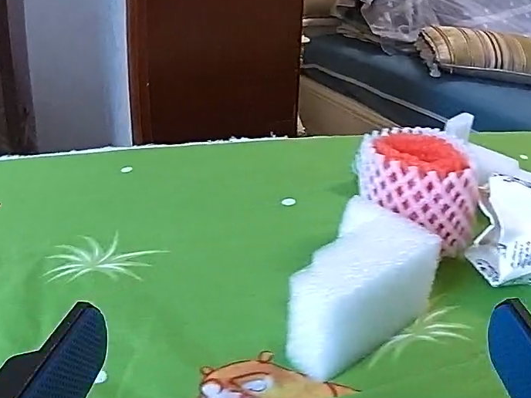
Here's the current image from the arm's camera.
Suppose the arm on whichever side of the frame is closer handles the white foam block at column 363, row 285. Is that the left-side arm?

No

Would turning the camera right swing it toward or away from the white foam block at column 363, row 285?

Toward

